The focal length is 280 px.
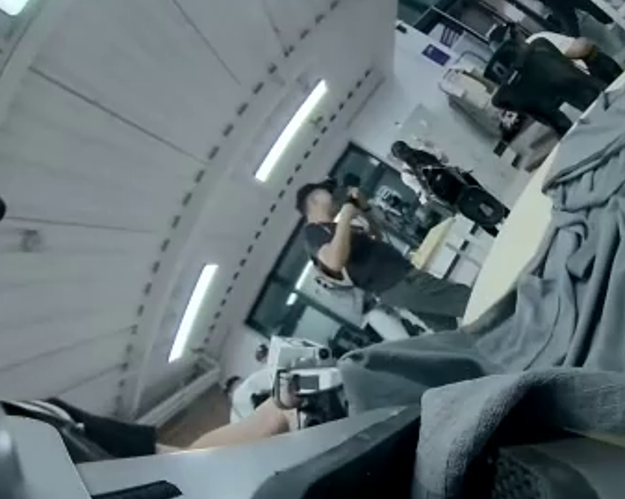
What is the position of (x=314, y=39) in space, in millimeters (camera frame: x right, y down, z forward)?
(-139, -2083, 2625)

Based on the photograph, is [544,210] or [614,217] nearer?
[614,217]

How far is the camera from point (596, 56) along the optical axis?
0.914 m

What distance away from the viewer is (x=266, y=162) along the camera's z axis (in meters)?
2.917

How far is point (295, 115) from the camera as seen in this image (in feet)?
9.324

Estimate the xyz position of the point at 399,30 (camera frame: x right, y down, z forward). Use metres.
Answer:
(1.175, -3.920, 4.240)

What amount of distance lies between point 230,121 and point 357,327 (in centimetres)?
342.6

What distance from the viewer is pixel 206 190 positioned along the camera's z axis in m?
2.786

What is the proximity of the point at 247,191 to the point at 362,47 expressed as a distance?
2.477 metres

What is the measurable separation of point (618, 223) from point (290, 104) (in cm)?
358.2

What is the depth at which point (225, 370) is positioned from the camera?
5147mm

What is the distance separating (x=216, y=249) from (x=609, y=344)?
3963 millimetres

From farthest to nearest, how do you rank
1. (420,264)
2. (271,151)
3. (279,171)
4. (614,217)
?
(279,171) → (271,151) → (420,264) → (614,217)

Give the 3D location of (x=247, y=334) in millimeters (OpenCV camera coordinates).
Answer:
(-1173, 1438, 5034)

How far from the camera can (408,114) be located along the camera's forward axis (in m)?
4.130

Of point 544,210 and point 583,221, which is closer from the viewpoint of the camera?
point 583,221

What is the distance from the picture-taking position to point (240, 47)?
85.47 inches

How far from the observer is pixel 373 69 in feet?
13.778

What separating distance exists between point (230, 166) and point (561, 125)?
2.696m

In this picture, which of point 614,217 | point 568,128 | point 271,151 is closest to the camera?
point 614,217

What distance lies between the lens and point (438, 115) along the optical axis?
3.653 m

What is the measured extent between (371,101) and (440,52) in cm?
152.0

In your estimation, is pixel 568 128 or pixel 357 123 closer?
pixel 568 128
